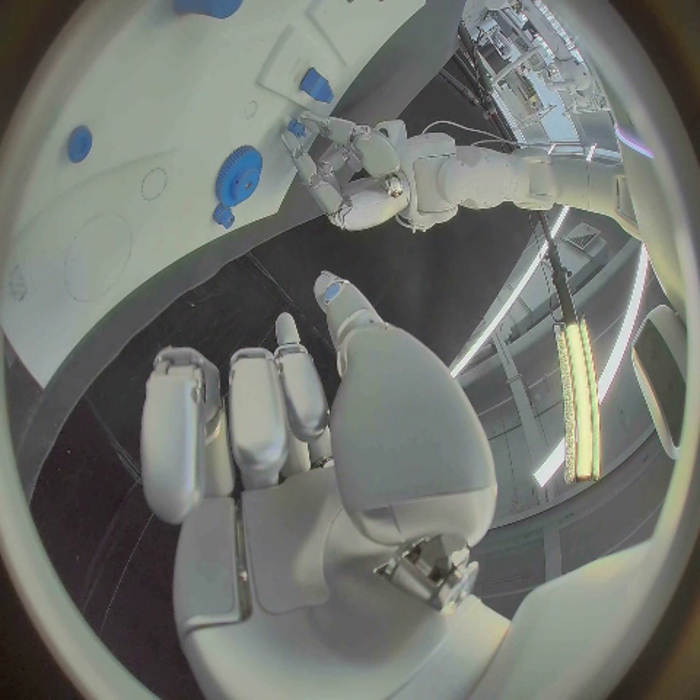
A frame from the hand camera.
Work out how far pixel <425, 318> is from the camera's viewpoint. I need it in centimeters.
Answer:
104.9 centimeters
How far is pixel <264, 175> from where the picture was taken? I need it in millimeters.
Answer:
225 millimeters
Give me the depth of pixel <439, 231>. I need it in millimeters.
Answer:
812 millimeters
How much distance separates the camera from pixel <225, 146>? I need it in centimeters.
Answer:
13.1 centimeters
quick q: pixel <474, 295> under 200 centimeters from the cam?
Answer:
yes
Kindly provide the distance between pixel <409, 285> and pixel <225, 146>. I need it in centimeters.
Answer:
94.2 centimeters
